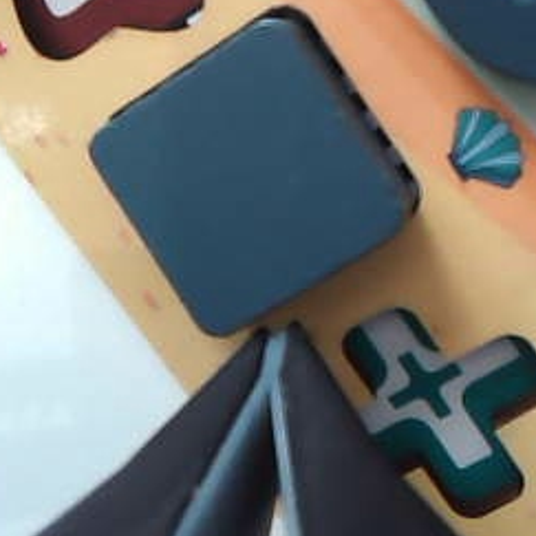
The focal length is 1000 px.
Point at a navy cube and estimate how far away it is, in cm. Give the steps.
Pixel: (252, 170)
Opposite edges: (146, 241), (362, 104)
Span in pixels = √((362 - 146)² + (241 - 104)²) = 256 px
Actual span ≈ 3.4 cm
Depth = focal length × actual span / span in pixels = 1000 × 3.4 / 256 = 13.3 cm
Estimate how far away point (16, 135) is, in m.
0.140
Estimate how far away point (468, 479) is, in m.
0.153
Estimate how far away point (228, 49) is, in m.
0.127
